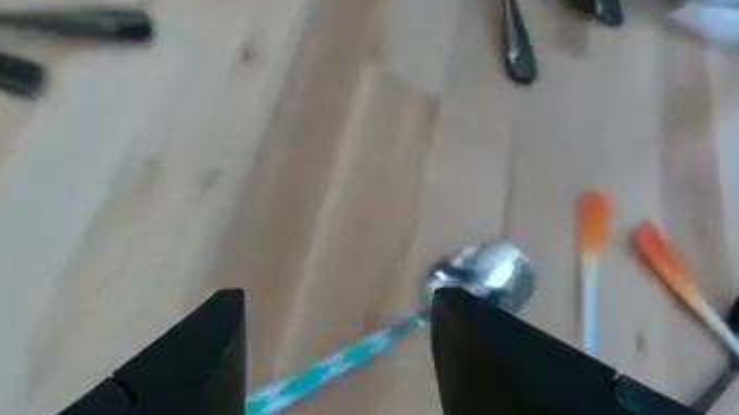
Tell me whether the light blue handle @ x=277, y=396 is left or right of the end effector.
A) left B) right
A
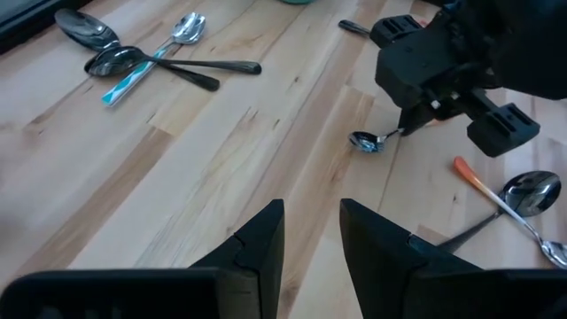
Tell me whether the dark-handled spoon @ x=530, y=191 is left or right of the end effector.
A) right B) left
A
